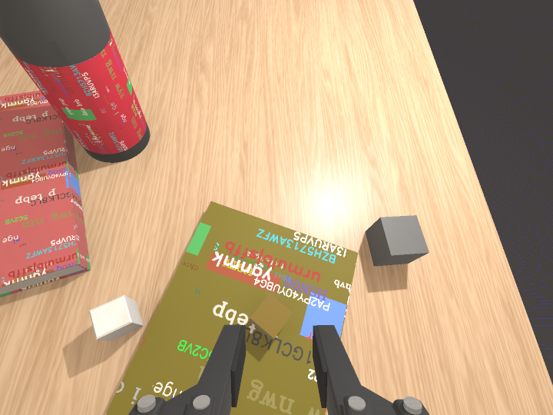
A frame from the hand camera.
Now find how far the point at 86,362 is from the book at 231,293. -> ~0.119 meters
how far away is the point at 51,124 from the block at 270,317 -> ~0.282 meters
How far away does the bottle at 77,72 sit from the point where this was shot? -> ~0.211 meters
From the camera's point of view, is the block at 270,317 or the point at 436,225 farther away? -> the point at 436,225
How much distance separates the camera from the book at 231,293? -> ~0.249 meters
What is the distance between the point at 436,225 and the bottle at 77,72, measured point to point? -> ~0.352 meters
